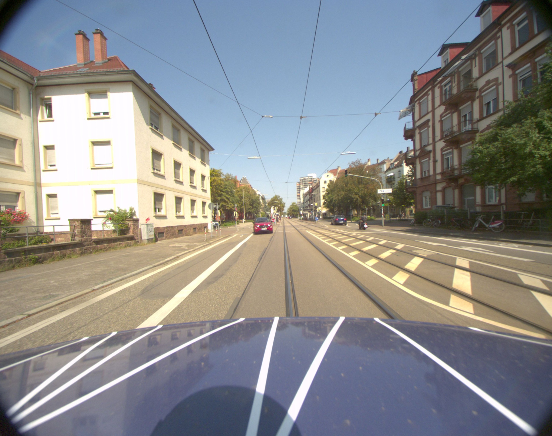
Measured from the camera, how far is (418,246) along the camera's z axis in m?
9.80

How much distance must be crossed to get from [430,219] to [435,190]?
706cm

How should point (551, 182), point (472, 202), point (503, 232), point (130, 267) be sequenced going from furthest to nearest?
point (472, 202)
point (503, 232)
point (551, 182)
point (130, 267)

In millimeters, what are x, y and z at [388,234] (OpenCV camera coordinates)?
(8977, 1163, 15649)

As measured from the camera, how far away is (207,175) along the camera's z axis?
75.2 feet

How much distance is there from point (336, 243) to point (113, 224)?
13469 millimetres

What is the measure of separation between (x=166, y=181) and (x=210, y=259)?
32.7 feet

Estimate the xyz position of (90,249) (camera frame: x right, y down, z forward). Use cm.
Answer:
(-851, 133, 885)

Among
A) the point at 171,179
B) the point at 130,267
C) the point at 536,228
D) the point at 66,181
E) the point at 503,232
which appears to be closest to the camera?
the point at 130,267

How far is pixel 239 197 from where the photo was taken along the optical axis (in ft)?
179

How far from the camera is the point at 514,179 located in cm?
903

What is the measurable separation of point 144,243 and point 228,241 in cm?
523

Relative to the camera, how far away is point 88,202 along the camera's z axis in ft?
38.9

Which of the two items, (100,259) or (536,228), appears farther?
(536,228)

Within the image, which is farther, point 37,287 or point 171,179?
point 171,179

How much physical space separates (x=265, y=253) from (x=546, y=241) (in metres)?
12.9

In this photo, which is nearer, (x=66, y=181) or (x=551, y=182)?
(x=551, y=182)

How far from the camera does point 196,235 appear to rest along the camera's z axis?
62.5 feet

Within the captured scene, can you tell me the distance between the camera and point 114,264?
7.65 m

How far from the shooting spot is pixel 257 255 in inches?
338

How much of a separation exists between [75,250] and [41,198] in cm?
744

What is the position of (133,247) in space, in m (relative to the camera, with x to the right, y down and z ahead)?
(-8.39, 1.57, 11.31)

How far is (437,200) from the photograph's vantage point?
2156cm
